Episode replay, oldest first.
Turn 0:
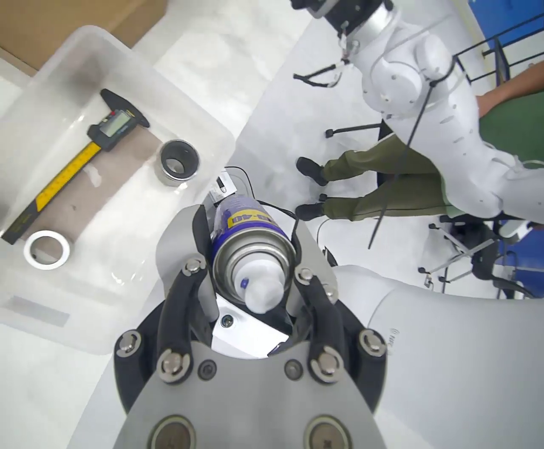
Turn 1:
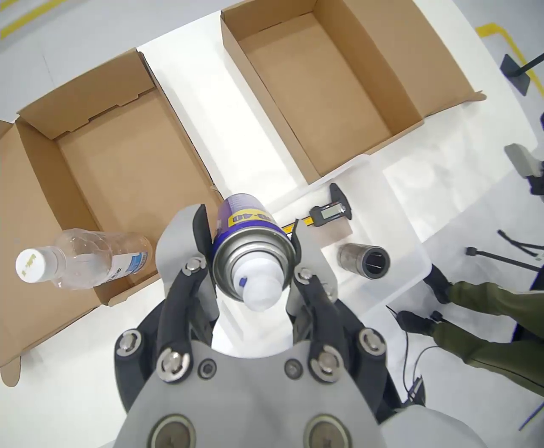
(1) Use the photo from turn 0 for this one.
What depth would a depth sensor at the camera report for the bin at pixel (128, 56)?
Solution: Measured from the camera, the bin at pixel (128, 56) is 8.0 inches away.
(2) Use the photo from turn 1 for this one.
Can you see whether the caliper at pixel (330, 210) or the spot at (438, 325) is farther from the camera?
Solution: Measured from the camera, the farther of the caliper at pixel (330, 210) and the spot at (438, 325) is the spot at (438, 325).
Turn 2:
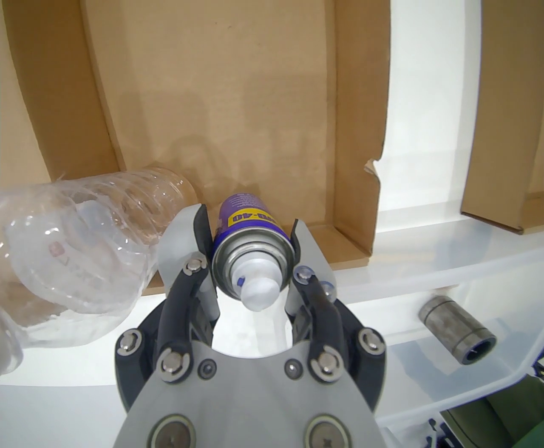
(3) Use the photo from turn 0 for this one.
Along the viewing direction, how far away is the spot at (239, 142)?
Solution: Relative to the camera, the spot at (239, 142) sits at a depth of 45.3 inches.
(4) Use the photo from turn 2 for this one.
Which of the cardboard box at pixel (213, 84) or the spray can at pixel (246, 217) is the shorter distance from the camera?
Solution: Between the cardboard box at pixel (213, 84) and the spray can at pixel (246, 217), the one more in the foreground is the spray can.
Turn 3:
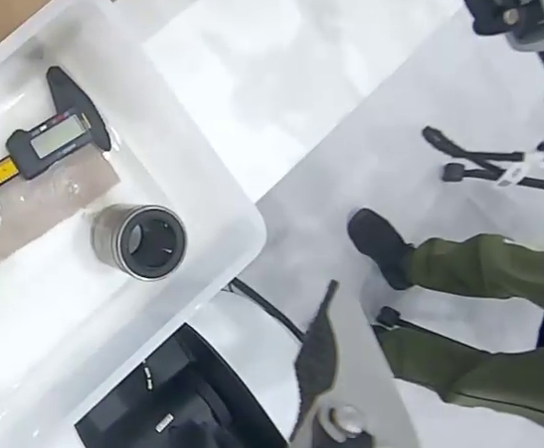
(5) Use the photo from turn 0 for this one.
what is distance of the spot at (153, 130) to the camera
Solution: The estimated depth of the spot at (153, 130) from the camera is 11.8 inches.
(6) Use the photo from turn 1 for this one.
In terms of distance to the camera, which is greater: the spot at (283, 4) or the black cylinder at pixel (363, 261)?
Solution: Comparing the spot at (283, 4) with the black cylinder at pixel (363, 261), the object at greater depth is the spot at (283, 4).
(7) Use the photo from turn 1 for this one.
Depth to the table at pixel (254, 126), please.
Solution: The z-distance from the camera to the table at pixel (254, 126) is 14.5 inches.
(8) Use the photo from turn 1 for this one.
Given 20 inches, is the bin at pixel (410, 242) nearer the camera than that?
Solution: yes
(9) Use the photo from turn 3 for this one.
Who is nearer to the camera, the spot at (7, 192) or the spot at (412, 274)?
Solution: Of the spot at (7, 192) and the spot at (412, 274), nearest the camera position is the spot at (7, 192).
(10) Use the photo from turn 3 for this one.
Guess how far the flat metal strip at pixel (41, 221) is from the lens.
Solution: The flat metal strip at pixel (41, 221) sits 13.2 inches from the camera.
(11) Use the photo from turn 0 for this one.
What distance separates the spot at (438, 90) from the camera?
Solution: Looking through the camera, the spot at (438, 90) is about 9.9 inches away.
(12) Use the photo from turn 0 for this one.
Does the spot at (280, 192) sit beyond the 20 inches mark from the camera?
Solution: yes
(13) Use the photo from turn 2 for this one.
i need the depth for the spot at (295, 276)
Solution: Along the camera's viewing axis, the spot at (295, 276) is 3.8 inches out.
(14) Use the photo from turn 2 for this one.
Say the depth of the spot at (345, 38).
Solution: The spot at (345, 38) appears at a camera distance of 5.7 inches.
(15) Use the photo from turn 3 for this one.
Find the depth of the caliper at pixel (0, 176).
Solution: From where the picture was taken, the caliper at pixel (0, 176) is about 12.2 inches away.
